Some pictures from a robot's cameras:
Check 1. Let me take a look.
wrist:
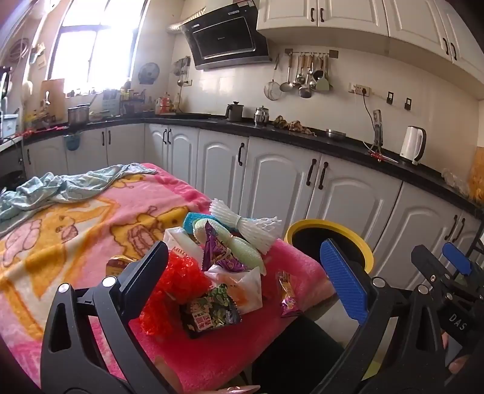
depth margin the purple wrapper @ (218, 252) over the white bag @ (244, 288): 3.8 cm.
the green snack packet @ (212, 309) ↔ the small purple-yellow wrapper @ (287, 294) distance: 11.4 cm.
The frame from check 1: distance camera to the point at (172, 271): 18.0 cm.
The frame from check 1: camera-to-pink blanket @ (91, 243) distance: 27.1 cm.
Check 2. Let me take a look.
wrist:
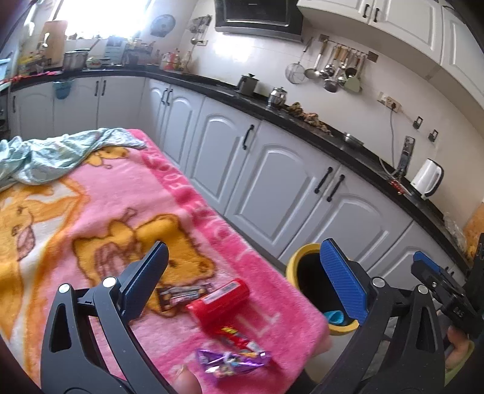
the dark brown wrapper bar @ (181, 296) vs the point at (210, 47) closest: The dark brown wrapper bar @ (181, 296).
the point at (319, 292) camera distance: 52.7 cm.
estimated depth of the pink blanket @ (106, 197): 30.0 cm.
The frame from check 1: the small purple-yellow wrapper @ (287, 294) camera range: 23.7 cm.
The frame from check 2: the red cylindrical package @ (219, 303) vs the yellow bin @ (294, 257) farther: The yellow bin.
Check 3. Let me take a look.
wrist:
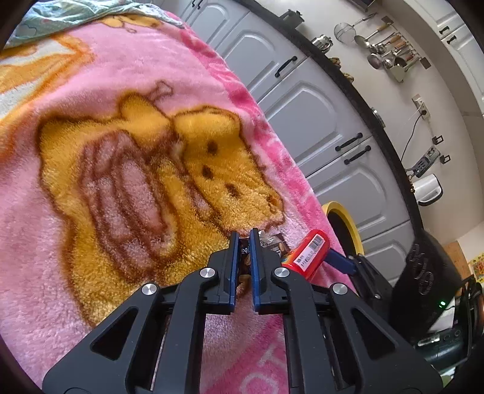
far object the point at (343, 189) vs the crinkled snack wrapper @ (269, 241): The point at (343, 189).
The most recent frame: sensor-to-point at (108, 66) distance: 12.0 cm.
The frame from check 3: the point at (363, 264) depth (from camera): 17.7 cm.
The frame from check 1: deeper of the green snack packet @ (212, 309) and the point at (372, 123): The point at (372, 123).
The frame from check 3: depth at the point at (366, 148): 58.0 cm.
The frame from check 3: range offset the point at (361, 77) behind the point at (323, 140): 16.7 cm.
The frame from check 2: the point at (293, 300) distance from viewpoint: 26.9 cm.
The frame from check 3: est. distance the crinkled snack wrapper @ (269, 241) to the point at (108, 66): 23.7 cm.
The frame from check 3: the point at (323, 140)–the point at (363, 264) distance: 60.9 cm.
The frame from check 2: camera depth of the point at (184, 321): 19.0 cm.
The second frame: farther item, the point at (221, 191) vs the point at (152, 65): The point at (152, 65).
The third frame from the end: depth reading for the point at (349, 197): 73.1 cm.
